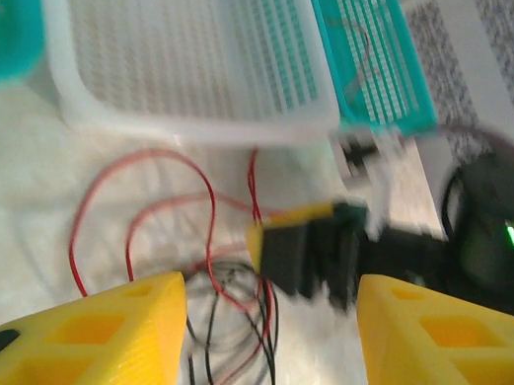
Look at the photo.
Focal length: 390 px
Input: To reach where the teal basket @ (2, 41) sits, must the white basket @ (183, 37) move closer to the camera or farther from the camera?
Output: closer
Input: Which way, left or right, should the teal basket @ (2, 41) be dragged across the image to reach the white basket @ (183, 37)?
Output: right
